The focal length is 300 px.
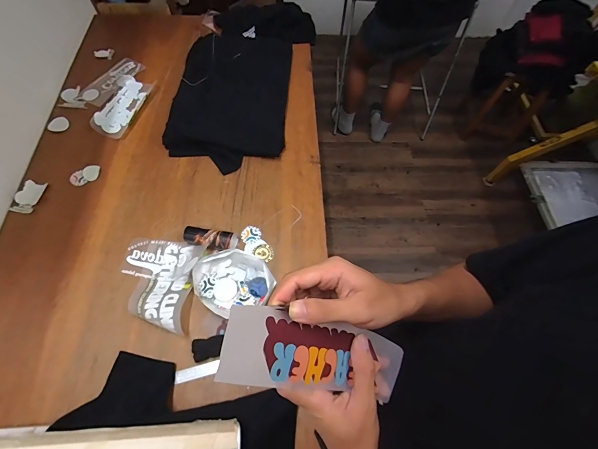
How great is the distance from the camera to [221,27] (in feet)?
3.973

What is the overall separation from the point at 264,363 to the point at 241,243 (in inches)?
24.72

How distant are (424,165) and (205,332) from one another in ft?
5.908

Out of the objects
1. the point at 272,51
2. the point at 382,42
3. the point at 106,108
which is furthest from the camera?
the point at 382,42

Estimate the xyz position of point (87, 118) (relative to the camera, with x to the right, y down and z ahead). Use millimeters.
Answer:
(-716, -360, 1020)

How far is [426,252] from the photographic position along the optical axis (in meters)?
1.727

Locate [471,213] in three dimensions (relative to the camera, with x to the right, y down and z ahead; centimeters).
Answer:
(106.2, -7.1, 186.3)

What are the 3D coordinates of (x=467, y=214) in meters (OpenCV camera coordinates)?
(1.035, -0.062, 1.862)

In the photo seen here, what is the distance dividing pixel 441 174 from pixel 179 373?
190.7cm

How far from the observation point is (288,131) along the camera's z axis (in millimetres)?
1016

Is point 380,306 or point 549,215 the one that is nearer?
point 380,306

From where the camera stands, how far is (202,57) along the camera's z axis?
112.8 cm

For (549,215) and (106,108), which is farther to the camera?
(549,215)

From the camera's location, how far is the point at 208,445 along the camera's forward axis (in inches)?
19.81

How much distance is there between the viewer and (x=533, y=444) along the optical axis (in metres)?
0.364

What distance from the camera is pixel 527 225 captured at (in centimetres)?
177.7

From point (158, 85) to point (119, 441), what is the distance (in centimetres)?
107.8

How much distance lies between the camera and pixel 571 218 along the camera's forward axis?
1.594 m

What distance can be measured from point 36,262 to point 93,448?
21.31 inches

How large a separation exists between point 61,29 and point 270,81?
794 millimetres

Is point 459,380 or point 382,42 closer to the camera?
point 459,380

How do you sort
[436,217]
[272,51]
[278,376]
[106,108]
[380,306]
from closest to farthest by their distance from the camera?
[278,376] → [380,306] → [106,108] → [272,51] → [436,217]

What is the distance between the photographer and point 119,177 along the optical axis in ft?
3.053
